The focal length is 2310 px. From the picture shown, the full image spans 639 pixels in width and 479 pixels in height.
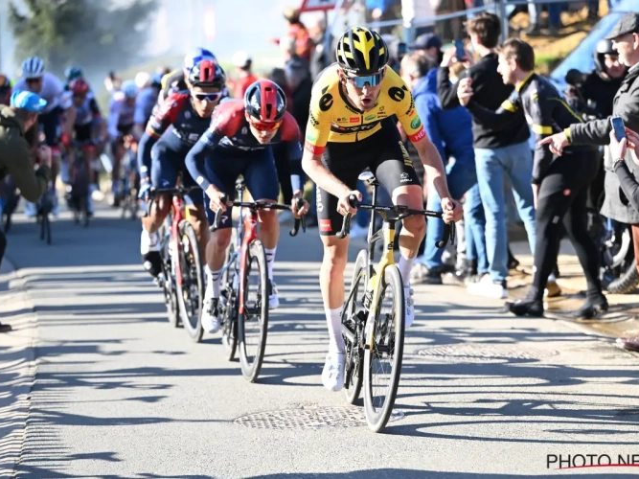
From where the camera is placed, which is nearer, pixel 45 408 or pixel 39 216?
pixel 45 408

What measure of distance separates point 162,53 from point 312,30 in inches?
1464

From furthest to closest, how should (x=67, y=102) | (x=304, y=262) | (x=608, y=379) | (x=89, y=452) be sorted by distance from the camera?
(x=67, y=102) → (x=304, y=262) → (x=608, y=379) → (x=89, y=452)

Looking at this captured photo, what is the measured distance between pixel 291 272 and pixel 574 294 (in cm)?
506

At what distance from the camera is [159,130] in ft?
62.6

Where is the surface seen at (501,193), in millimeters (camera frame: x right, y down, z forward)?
(1638, -410, 20788)

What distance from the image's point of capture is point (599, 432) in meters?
12.3

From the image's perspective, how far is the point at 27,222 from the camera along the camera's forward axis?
40.1 meters

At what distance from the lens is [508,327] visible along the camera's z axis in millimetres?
18429

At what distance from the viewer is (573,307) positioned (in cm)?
1996

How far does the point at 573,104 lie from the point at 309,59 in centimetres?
1535

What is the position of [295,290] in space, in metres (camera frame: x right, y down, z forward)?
(-0.24, 0.51, 22.99)

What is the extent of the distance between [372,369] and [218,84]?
5.56m

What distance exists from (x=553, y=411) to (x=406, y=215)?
165 cm

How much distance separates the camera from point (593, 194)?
21314 mm

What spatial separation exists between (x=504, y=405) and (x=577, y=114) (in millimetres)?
5622

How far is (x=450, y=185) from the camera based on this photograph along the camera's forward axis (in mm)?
22399

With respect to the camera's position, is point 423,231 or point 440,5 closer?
point 423,231

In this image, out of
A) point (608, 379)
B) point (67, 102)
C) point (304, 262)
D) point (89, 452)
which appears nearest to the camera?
point (89, 452)

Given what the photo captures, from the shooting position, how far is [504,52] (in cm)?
1885

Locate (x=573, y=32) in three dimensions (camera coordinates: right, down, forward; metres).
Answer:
(3.25, -2.65, 29.56)

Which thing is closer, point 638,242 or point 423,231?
point 423,231

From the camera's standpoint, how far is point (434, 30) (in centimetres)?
3132
